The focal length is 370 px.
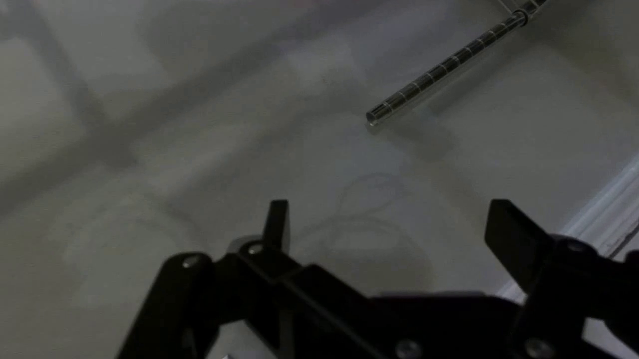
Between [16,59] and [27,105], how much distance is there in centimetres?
7.2

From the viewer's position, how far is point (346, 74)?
0.513m

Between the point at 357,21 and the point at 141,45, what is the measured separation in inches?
12.01

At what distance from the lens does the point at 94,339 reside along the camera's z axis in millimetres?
395

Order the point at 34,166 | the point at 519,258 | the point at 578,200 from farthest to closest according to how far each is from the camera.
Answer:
the point at 578,200 → the point at 34,166 → the point at 519,258

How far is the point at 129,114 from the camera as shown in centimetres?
46.9

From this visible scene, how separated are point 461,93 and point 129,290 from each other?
1.622 feet

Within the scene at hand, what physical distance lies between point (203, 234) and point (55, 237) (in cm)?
16.5

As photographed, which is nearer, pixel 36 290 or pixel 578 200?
pixel 36 290

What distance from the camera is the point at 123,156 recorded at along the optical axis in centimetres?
45.2

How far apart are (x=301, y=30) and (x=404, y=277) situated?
36.5cm

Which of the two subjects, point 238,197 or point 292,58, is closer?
point 238,197

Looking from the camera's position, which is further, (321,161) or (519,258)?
(321,161)

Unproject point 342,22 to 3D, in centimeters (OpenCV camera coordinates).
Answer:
(3.1, -23.2, 53.5)

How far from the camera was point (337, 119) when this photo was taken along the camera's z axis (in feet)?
1.610

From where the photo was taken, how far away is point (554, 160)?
0.504m

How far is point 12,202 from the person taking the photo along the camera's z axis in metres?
0.422

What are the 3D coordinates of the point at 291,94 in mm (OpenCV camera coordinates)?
(-41, -117, 496)

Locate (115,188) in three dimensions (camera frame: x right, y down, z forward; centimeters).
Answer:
(-24.6, 0.9, 43.9)

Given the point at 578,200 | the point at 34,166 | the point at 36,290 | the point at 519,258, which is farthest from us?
the point at 578,200

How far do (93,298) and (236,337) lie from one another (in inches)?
6.45

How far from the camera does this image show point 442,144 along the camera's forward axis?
1.621ft

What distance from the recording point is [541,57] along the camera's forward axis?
0.554 metres
